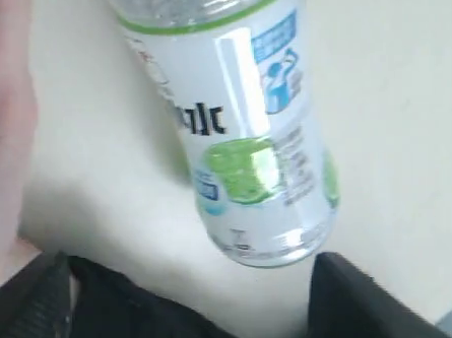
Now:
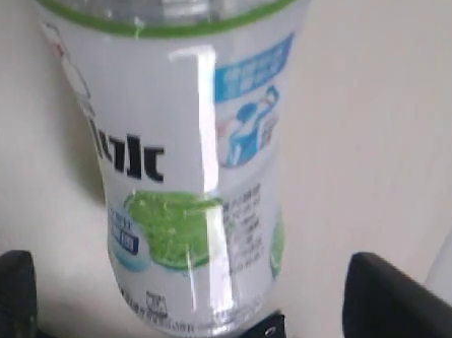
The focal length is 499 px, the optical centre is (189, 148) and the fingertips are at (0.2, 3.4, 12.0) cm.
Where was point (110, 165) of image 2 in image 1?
[187, 132]
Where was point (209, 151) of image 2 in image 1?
[254, 103]
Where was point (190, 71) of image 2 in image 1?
[228, 48]
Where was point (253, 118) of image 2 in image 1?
[280, 73]
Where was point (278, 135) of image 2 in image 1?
[307, 88]
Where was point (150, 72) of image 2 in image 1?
[204, 54]
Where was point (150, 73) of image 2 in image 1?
[204, 54]
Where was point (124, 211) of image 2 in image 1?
[203, 165]
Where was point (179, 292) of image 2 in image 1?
[255, 224]
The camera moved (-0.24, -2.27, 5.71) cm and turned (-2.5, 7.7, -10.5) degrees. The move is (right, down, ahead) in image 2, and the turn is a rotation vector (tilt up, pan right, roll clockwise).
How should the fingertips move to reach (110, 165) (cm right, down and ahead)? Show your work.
Same point in image 1: (187, 132)
Lens distortion: small
Corrected for the turn = (187, 132) rotated by (2.5, -7.7, 10.5) degrees = (125, 104)
Disparity in y = 104 - 165 = -61 px
Pixels from centre = 104 - 148 = -44 px
Depth = (focal length * move down - pixels from centre * move ahead) / disparity = (499 * (-2.27) - (-44) * 5.71) / (-61) = (-1132.73 - (-251.24)) / (-61) = -881.49 / (-61) = 14.5 cm
Right of the camera = (x - centre x) * depth / focal length = (110 - 189) * 14.5 / 499 = -2.3 cm
Down from the camera = (y - centre y) * depth / focal length = (165 - 148) * 14.5 / 499 = 0.5 cm
From the fingertips = (right, down, depth) - fingertips = (-2.3, 0.5, 14.5) - (0.2, 3.4, 12.0) = (-2.5, -2.9, 2.5) cm
Between the fingers? no
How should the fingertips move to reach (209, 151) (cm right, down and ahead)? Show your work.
Same point in image 1: (254, 103)
Lens distortion: small
Corrected for the turn = (254, 103) rotated by (2.5, -7.7, 10.5) degrees = (196, 88)
Disparity in y = 88 - 151 = -63 px
Pixels from centre = 88 - 148 = -60 px
Depth = (focal length * move down - pixels from centre * move ahead) / disparity = (499 * (-2.27) - (-60) * 5.71) / (-63) = (-1132.73 - (-342.6)) / (-63) = -790.13 / (-63) = 12.5 cm
Right of the camera = (x - centre x) * depth / focal length = (209 - 189) * 12.5 / 499 = 0.5 cm
Down from the camera = (y - centre y) * depth / focal length = (151 - 148) * 12.5 / 499 = 0.1 cm
From the fingertips = (right, down, depth) - fingertips = (0.5, 0.1, 12.5) - (0.2, 3.4, 12.0) = (0.3, -3.3, 0.5) cm
Between the fingers? no
